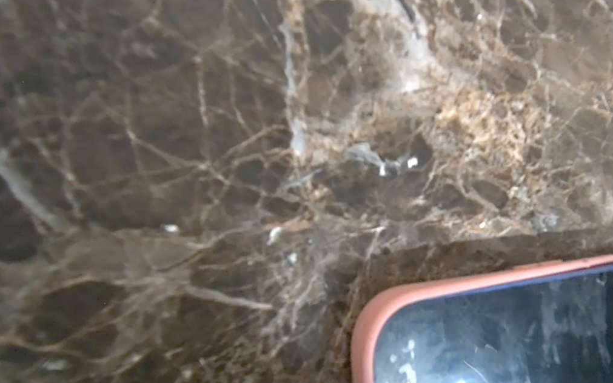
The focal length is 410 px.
The phone near (x=558, y=381): less than 19 cm from camera? (Y/N)
Y
How far is the spot at (x=36, y=295) from me, looking through this camera?
8.3 cm
Tell me how far into the scene the spot at (x=215, y=360) sits, measured from the camera.
8.8 cm
Estimate depth: the spot at (x=119, y=69).
9.1 cm
